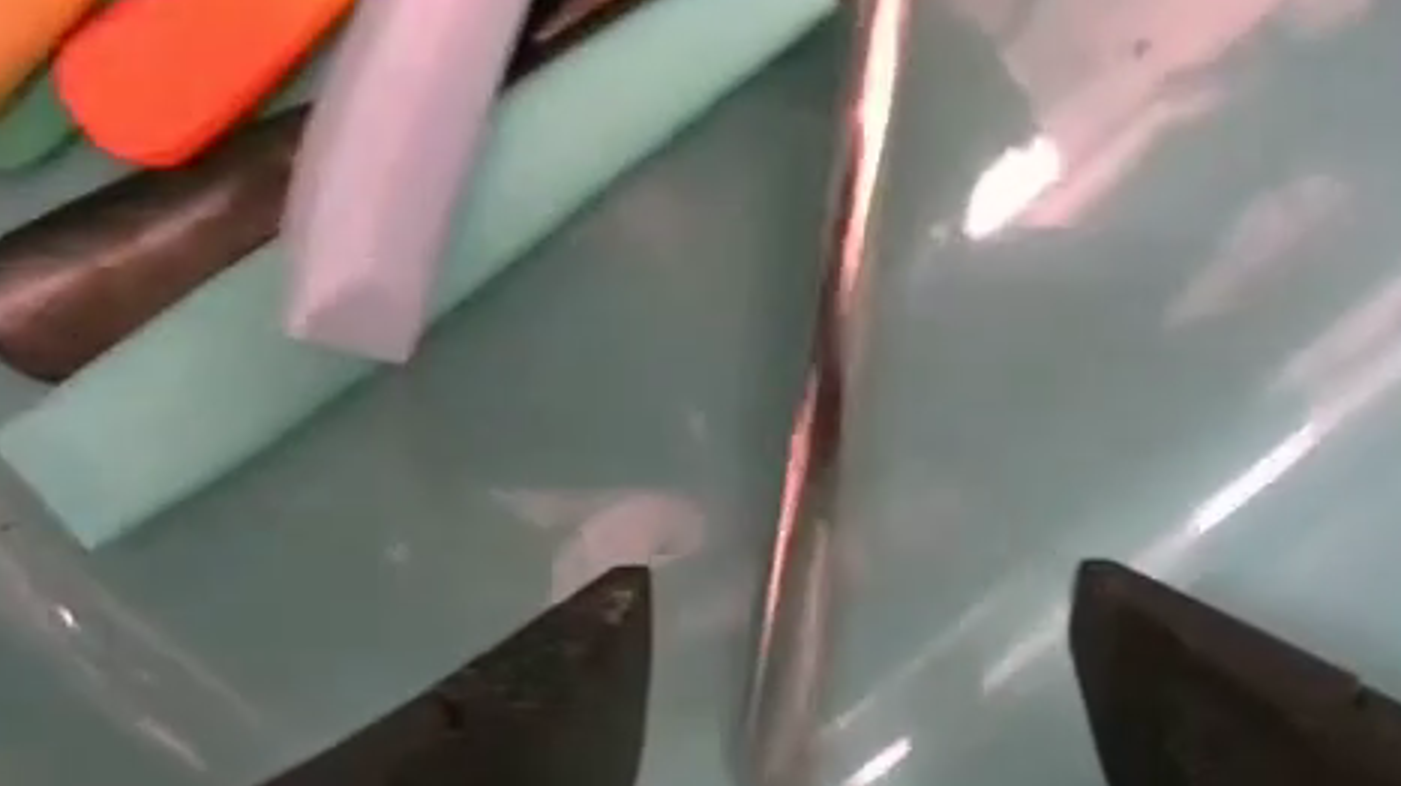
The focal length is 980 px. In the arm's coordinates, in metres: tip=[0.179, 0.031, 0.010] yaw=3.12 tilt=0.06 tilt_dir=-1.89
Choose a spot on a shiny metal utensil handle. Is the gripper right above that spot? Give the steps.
Shiny metal utensil handle: at (829, 394)
Going straight down, the gripper lands at: (846, 515)
Gap right in the image: about -0.002 m
Gap up in the image: about 0.018 m
Image right, in the arm's axes = (cos(yaw), sin(yaw)) = (cos(3.12), sin(3.12)) = (-1.000, 0.022)
Image up, in the arm's axes = (-sin(yaw), cos(yaw)) = (-0.022, -1.000)
Move = gap right * image right + gap up * image up = -0.002 * (-1.000, 0.022) + 0.018 * (-0.022, -1.000) = (0.002, -0.018) m
Goal = tip + move = (0.179, 0.031) + (0.002, -0.018) = (0.181, 0.013) m
Distance to move = sqrt(0.002^2 + (-0.018)^2) = 0.018 m
Lined up (within 0.02 m)? 0.018 < 0.02, so yes
